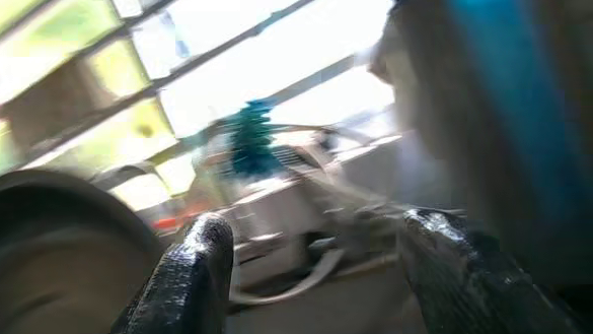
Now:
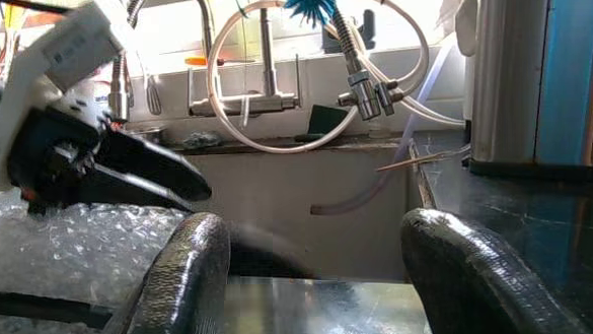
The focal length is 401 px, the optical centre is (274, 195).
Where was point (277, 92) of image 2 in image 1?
[262, 237]
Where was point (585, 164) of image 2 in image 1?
out of view
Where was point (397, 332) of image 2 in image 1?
out of view
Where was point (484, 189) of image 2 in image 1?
out of view
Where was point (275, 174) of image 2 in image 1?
[285, 321]
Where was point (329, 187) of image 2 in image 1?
[348, 318]
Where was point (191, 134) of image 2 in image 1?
hidden
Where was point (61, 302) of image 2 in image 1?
out of view
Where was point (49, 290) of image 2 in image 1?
out of view
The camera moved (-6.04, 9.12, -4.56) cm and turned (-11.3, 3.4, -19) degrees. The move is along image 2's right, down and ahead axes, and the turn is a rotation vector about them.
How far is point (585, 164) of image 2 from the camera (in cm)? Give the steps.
Match in image 1: out of view, so can't triangulate
Depth by eye ≈ 32.5 cm
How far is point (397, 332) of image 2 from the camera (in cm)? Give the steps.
Match in image 1: out of view, so can't triangulate
Depth by eye ≈ 16.8 cm
